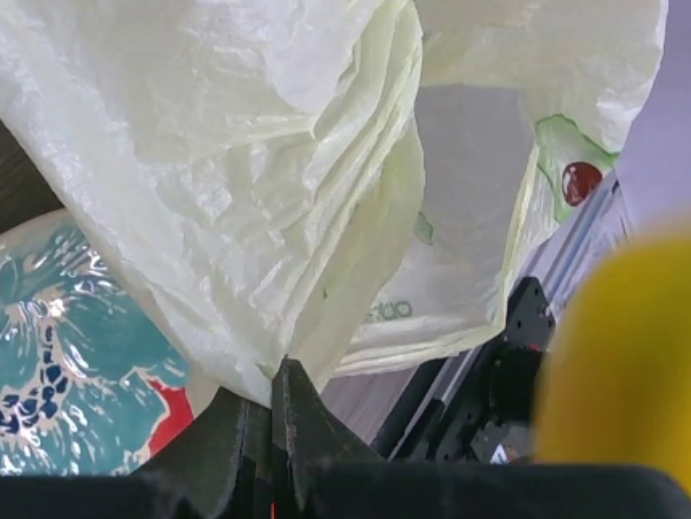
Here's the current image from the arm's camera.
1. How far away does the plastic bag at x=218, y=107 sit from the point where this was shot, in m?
0.133 metres
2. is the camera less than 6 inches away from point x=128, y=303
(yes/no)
no
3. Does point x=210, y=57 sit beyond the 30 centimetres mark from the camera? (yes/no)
no
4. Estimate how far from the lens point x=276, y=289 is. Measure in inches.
5.3 inches
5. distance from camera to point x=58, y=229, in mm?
244 millimetres
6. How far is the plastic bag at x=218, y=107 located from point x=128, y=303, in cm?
17.2 centimetres
